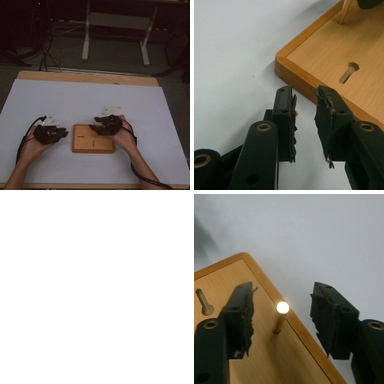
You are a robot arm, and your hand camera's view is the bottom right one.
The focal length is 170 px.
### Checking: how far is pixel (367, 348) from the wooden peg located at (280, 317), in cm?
5.1 centimetres

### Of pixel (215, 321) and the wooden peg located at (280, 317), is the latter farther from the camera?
yes

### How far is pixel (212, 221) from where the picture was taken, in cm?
21.7 centimetres

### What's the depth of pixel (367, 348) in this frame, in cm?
6.5 centimetres

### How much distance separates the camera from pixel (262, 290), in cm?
14.9 centimetres

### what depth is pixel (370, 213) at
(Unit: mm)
264 millimetres

